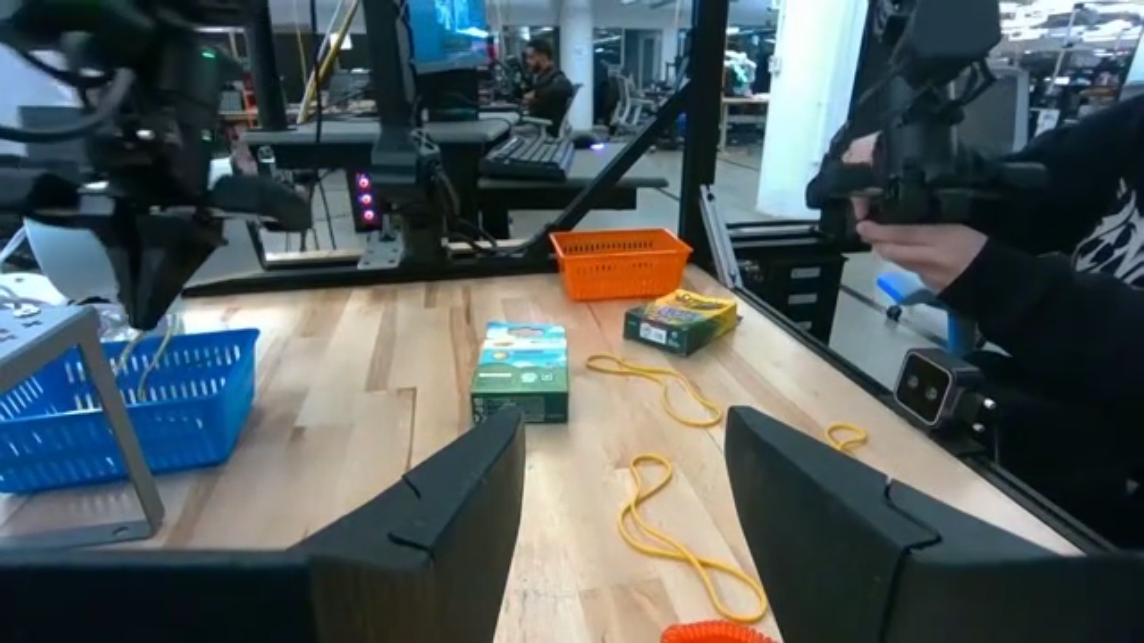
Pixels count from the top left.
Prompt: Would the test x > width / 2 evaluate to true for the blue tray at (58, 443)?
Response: no

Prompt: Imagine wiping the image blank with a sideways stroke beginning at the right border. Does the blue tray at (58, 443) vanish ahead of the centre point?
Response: no

